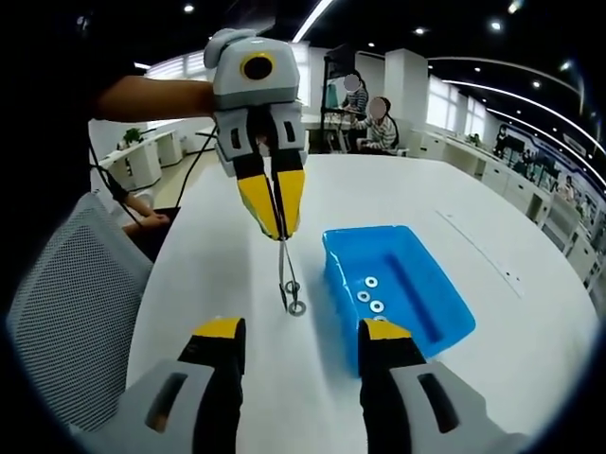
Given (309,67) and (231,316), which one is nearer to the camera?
(231,316)

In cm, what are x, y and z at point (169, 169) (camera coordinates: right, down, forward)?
(-259.8, -118.4, 309.8)

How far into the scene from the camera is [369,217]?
0.370 m

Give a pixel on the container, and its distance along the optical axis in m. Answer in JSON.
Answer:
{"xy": [418, 302], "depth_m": 0.205}

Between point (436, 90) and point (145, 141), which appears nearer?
point (145, 141)

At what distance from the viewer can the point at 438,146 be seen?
2342 millimetres

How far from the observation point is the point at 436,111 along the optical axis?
3.456 metres

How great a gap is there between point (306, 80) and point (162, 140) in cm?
313.1

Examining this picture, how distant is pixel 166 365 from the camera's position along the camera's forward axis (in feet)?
0.161

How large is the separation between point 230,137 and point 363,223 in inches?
10.66

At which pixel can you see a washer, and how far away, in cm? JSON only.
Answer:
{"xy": [297, 307], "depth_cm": 21.0}

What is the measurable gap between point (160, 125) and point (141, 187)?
1.727 meters

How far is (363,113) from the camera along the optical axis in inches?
74.90

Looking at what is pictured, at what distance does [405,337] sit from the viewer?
78 millimetres

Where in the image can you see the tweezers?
(284, 269)

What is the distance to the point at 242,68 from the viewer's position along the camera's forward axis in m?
0.116

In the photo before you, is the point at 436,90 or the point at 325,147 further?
the point at 436,90

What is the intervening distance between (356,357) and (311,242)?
18.9 centimetres

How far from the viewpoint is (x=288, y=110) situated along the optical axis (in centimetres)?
16.2

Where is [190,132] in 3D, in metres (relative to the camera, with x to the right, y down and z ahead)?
(-2.440, -2.107, 3.412)
